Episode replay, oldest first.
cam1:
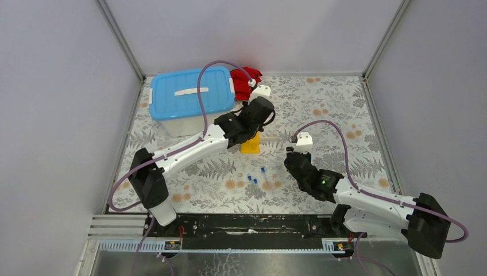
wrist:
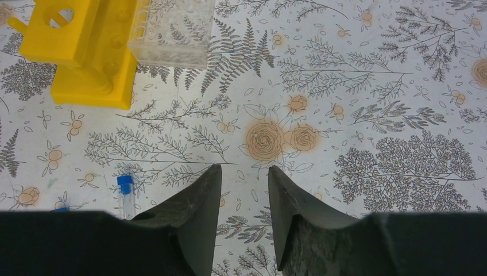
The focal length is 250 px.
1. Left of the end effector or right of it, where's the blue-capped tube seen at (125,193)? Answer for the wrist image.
Left.
